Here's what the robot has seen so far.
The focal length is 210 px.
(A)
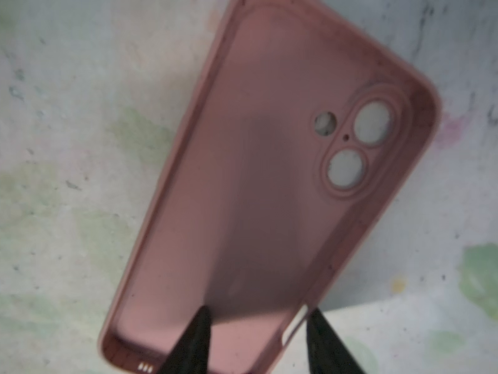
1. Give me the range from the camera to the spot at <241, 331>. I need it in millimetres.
100 millimeters.
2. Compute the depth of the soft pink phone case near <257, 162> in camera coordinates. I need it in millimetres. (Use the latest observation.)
79 millimeters.
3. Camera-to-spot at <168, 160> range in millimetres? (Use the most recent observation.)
80 millimeters.
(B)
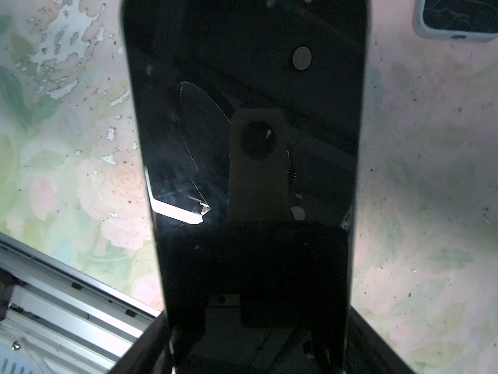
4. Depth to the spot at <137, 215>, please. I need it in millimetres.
225 millimeters.
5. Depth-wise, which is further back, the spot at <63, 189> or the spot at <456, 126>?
The spot at <63, 189>.
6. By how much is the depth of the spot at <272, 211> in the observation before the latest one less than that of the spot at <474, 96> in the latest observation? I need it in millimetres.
106 millimeters.
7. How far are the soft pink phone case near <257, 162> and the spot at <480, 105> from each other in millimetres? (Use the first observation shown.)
86 millimeters.
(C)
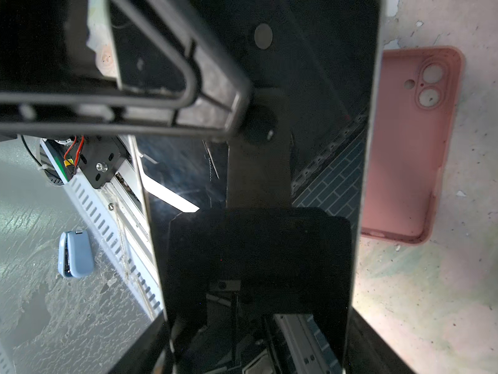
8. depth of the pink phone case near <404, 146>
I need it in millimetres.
181 millimeters.
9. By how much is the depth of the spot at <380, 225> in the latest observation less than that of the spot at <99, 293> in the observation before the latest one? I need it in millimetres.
48 millimeters.
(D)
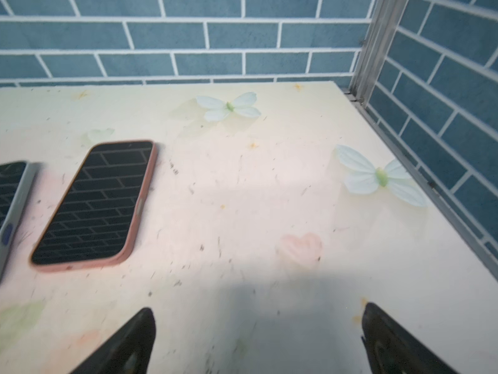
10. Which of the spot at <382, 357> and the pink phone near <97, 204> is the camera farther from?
The pink phone near <97, 204>.
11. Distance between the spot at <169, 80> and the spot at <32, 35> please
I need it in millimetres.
197 millimeters.
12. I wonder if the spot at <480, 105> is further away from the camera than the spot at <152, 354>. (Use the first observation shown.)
No.
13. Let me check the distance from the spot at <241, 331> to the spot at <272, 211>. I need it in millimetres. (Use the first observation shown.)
60 millimeters.
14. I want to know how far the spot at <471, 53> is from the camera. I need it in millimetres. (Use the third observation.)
166 millimeters.
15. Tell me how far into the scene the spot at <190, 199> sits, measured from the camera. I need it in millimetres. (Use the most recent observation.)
223 millimeters.
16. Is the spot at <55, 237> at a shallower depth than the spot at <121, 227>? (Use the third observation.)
No.
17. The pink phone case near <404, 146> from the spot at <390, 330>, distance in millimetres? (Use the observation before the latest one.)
157 millimeters.
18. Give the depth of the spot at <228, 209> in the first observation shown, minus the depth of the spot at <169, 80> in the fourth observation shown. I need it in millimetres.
-315 millimeters.
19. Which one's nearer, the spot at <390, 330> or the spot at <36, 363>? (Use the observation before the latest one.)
The spot at <390, 330>.
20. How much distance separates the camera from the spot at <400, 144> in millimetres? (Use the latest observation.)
355 millimeters.
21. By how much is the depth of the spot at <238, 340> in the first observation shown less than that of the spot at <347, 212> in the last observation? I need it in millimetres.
111 millimeters.
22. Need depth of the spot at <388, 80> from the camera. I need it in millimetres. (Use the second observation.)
196 millimeters.
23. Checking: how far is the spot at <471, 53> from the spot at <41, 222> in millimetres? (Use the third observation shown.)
556 millimeters.
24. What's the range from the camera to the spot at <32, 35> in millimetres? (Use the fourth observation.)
344 millimeters.
